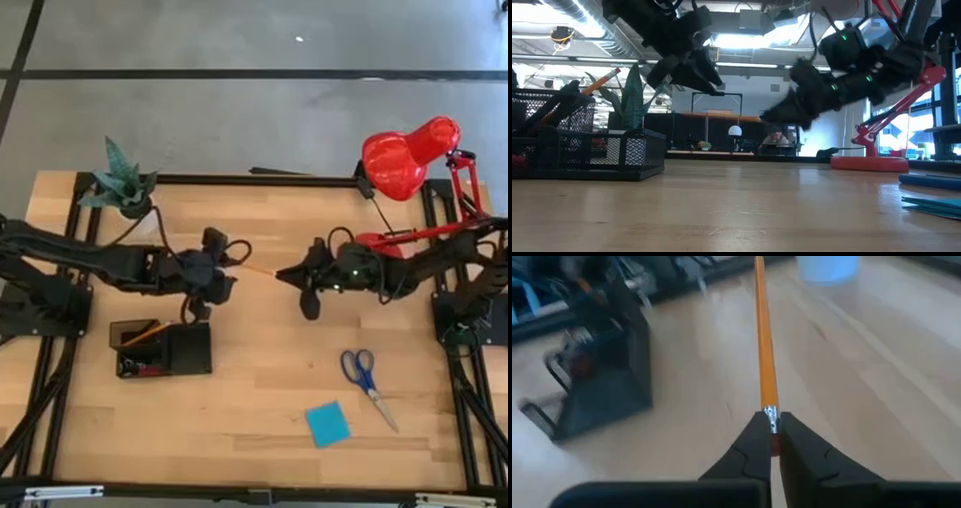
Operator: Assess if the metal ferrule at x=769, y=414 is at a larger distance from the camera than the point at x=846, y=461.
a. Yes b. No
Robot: a.
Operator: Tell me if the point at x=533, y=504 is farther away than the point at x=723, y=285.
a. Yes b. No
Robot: b.
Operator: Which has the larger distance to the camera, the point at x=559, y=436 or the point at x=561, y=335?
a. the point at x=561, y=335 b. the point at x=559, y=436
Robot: a.
